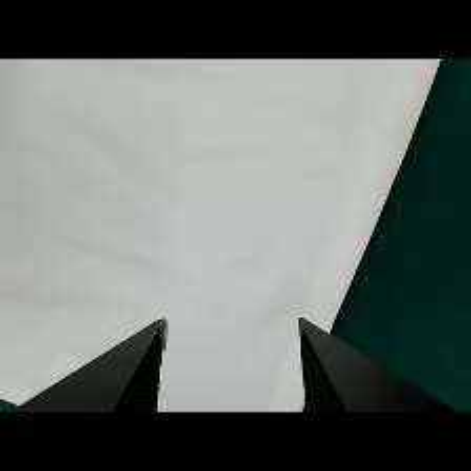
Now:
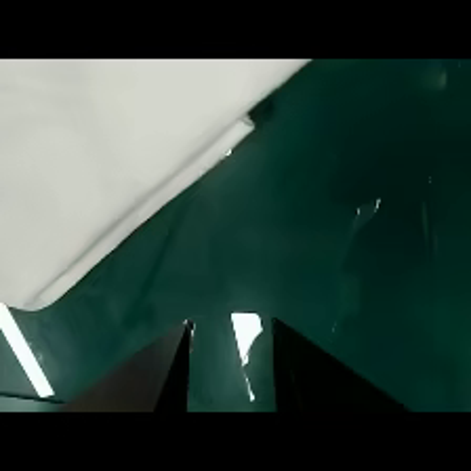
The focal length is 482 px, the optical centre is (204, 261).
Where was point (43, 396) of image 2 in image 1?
out of view
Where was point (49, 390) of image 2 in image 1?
out of view
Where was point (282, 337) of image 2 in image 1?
on the gripper
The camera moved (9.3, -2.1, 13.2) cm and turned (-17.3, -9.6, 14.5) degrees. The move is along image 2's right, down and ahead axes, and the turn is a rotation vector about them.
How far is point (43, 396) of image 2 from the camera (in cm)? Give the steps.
In image 1: out of view, so can't triangulate
Estimated depth ≈ 29.4 cm
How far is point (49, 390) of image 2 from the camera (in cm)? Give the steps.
In image 1: out of view, so can't triangulate
Estimated depth ≈ 28.9 cm
